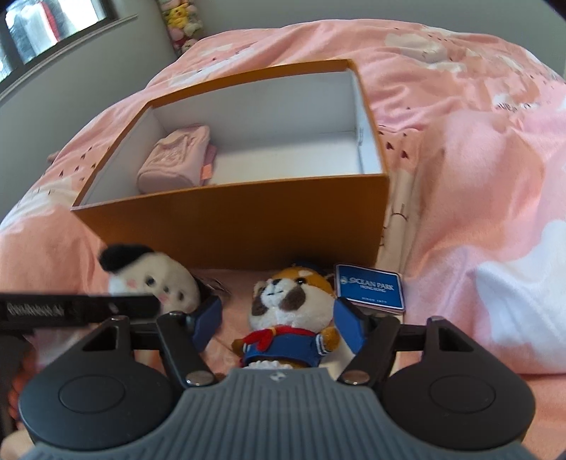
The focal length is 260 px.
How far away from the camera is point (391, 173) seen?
0.276m

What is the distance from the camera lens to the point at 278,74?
28.4 cm

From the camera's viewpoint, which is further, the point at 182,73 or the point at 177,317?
the point at 182,73

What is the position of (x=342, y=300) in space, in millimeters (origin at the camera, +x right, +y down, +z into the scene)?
(31, 30, 123)

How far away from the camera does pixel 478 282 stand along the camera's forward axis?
12.5 centimetres

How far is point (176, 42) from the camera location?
154.7 centimetres

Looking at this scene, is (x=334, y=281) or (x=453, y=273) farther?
(x=334, y=281)

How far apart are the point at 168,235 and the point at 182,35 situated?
2106 mm

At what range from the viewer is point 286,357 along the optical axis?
0.143 metres

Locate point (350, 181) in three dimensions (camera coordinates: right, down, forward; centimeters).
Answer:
(4.2, -3.4, 15.1)

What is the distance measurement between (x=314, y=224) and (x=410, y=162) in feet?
0.532

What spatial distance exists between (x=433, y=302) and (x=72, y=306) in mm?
233

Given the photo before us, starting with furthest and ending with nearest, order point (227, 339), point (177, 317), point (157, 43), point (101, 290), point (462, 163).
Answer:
point (157, 43) > point (101, 290) > point (227, 339) > point (462, 163) > point (177, 317)

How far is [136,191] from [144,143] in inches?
2.84

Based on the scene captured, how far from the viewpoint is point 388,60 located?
1.232 ft

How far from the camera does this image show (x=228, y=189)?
168 mm

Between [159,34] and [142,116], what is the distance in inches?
75.40

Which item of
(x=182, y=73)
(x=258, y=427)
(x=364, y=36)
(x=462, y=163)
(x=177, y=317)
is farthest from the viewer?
(x=182, y=73)

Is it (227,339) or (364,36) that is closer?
(227,339)

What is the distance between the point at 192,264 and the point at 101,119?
504mm

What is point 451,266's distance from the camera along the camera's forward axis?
15.4 cm

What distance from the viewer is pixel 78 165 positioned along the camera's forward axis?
405 mm

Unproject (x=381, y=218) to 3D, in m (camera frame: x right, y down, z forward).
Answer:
(0.071, -0.013, 0.174)
